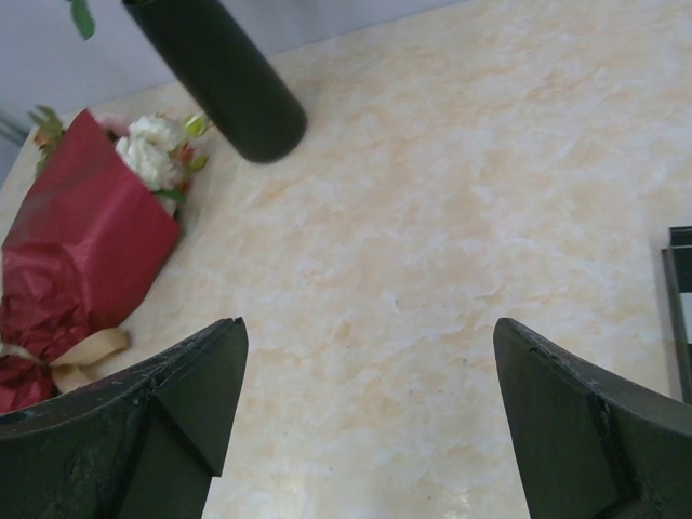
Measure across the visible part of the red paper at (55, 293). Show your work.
Actual size ≈ 13.5 cm
Endpoints: (3, 263), (113, 326)
Apparent size = √((113 − 3)² + (326 − 263)²) = 127 px
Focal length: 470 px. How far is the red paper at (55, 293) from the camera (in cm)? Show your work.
Depth = focal length × actual size ÷ apparent size = 470 × 13.5 ÷ 127 = 50.0 cm
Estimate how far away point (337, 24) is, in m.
0.63
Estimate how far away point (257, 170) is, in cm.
58.1
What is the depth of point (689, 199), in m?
0.38
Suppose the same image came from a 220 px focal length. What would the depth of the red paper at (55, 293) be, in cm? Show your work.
Depth = focal length × actual size ÷ apparent size = 220 × 13.5 ÷ 127 = 23.4 cm
